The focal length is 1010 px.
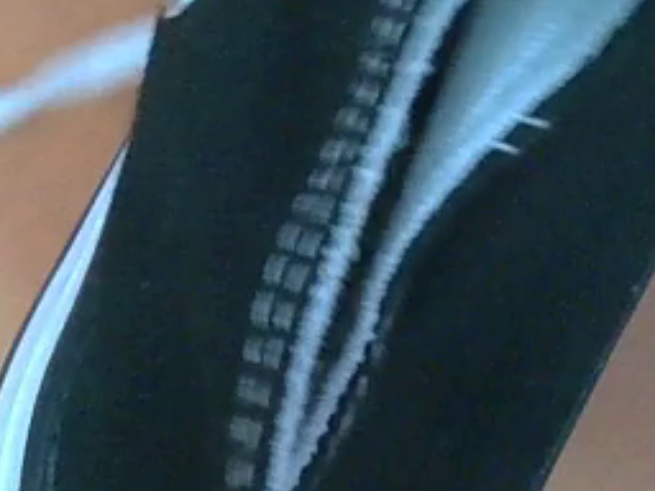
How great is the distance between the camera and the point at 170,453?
0.284 feet

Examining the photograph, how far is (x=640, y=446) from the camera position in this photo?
0.654 feet

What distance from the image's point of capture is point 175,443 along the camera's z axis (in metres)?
0.087

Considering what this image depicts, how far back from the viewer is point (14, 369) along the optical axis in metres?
0.161

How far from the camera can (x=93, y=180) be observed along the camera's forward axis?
6.69 inches

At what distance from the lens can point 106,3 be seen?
0.170 metres

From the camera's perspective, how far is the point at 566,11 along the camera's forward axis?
0.120 metres

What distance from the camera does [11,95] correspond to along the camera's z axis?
166 mm
